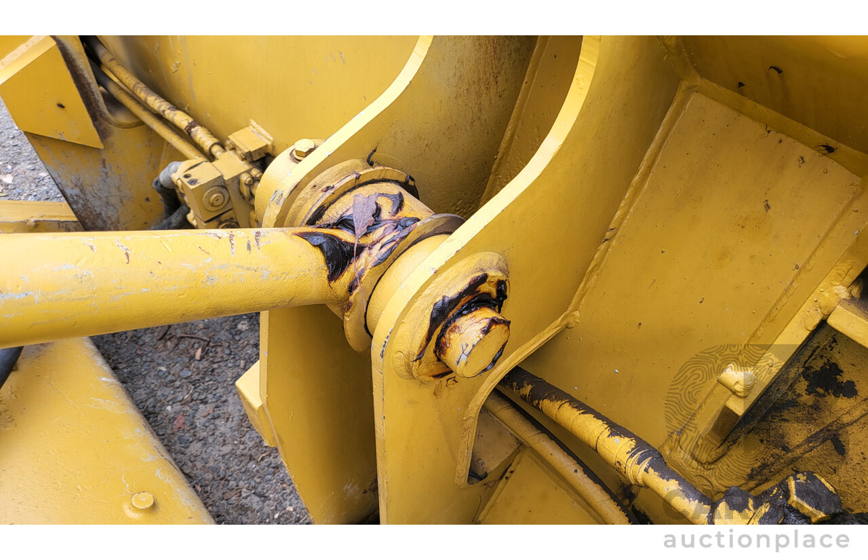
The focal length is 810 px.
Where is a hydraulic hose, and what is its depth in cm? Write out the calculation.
Pixel: (613, 444)
Opposite edges: (508, 372), (710, 515)
Apparent size = sqrt((710 - 508)^2 + (515 - 372)^2) = 247 px
Actual size: about 27.0 cm
Distance = focal length * actual size / apparent size = 810 * 27.0 / 247 = 88.5 cm
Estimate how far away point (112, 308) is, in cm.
64.1
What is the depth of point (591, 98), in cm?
77.5
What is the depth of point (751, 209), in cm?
84.3
